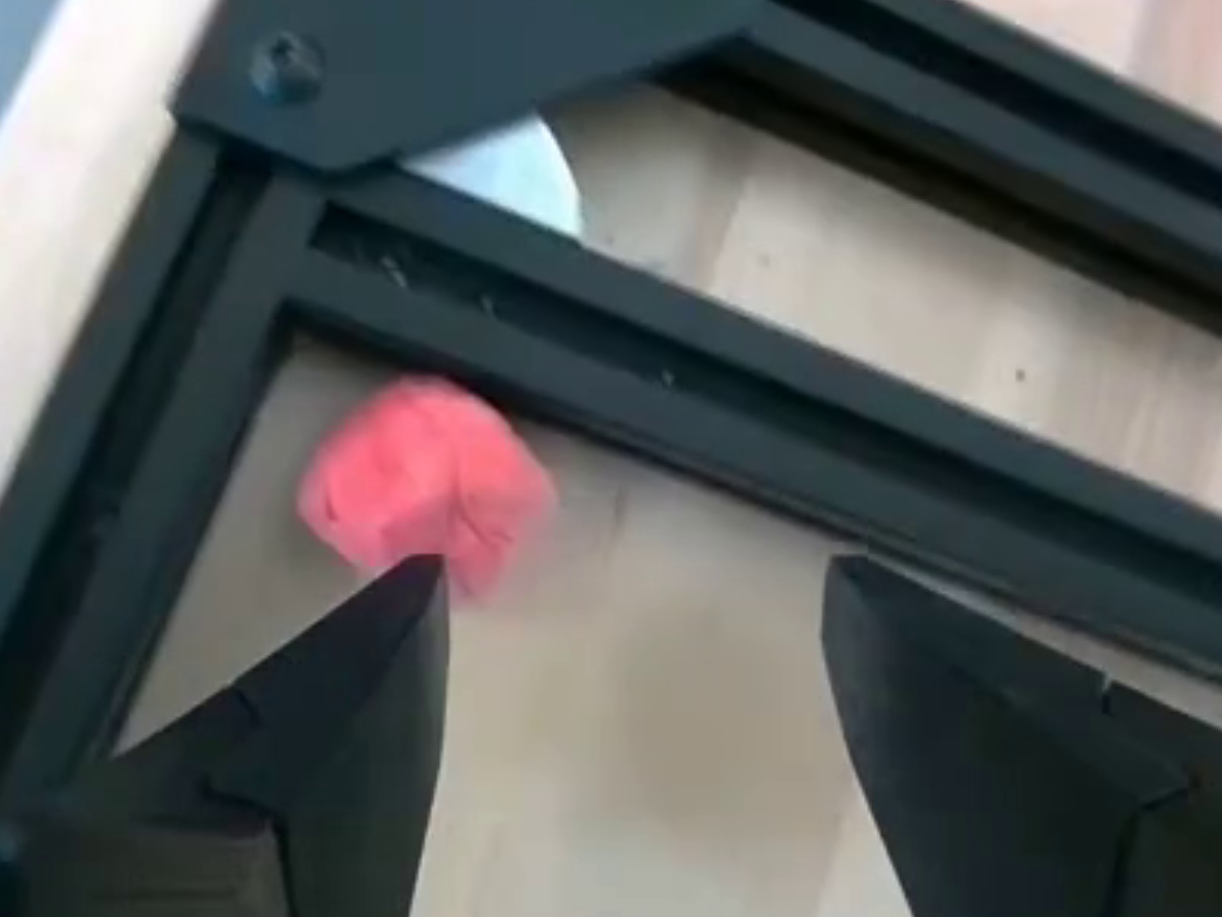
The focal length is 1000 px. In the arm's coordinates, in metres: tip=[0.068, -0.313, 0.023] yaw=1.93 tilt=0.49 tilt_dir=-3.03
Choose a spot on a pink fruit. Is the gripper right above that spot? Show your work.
Pink fruit: at (420, 487)
Spot straight below the gripper: (614, 592)
Offset right in the picture ~ -0.027 m
Offset up in the picture ~ 0.012 m
Picture right, in the arm's axes = (cos(yaw), sin(yaw)) = (cos(1.93), sin(1.93)) = (-0.352, 0.936)
Picture up, in the arm's axes = (-sin(yaw), cos(yaw)) = (-0.936, -0.352)
Move = offset right * picture right + offset up * picture up = -0.027 * (-0.352, 0.936) + 0.012 * (-0.936, -0.352) = (-0.002, -0.029) m
New position = tip + move = (0.068, -0.313) + (-0.002, -0.029) = (0.066, -0.342) m
Length of the move = sqrt((-0.002)**2 + (-0.029)**2) = 0.029 m
Lined up (within 0.02 m)? 0.029 >= 0.02, so no
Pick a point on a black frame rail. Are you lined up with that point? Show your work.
Black frame rail: at (604, 309)
Spot straight below the gripper: (614, 592)
Offset right in the picture ~ -0.005 m
Offset up in the picture ~ 0.036 m
Picture right, in the arm's axes = (cos(yaw), sin(yaw)) = (cos(1.93), sin(1.93)) = (-0.352, 0.936)
Picture up, in the arm's axes = (-sin(yaw), cos(yaw)) = (-0.936, -0.352)
Move = offset right * picture right + offset up * picture up = -0.005 * (-0.352, 0.936) + 0.036 * (-0.936, -0.352) = (-0.032, -0.017) m
New position = tip + move = (0.068, -0.313) + (-0.032, -0.017) = (0.036, -0.330) m
Length of the move = sqrt((-0.032)**2 + (-0.017)**2) = 0.036 m
Lined up (within 0.02 m)? 0.036 >= 0.02, so no
